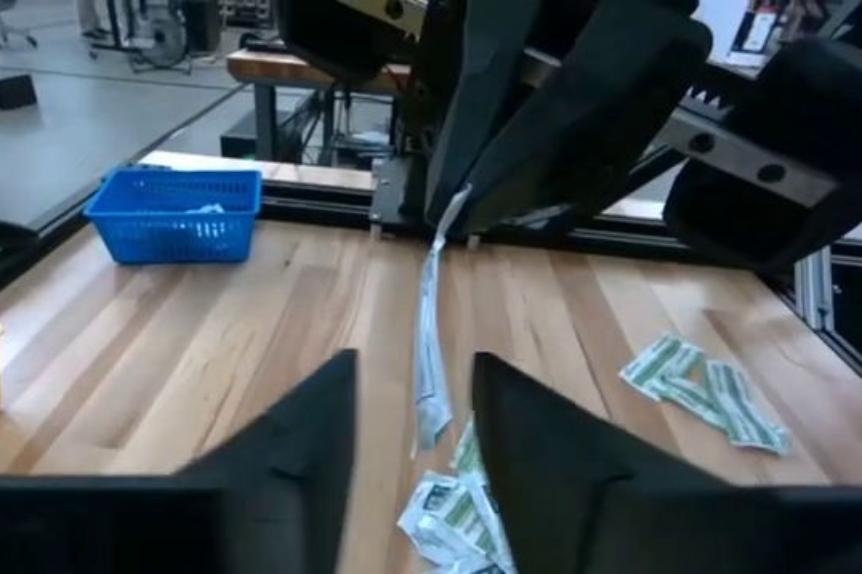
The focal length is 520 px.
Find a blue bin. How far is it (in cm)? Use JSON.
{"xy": [157, 194], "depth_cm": 56.3}
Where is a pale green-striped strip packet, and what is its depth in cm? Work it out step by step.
Position in the image: (752, 432)
Edge pixels: (706, 368), (770, 451)
Size in pixels = sqrt((770 - 706)**2 + (451 - 368)**2) = 105 px
True size ~ 7.5 cm
Depth = focal length * true size / size in pixels = 520 * 7.5 / 105 = 37.1 cm
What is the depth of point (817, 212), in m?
0.145
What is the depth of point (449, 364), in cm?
40.4
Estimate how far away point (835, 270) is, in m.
0.550
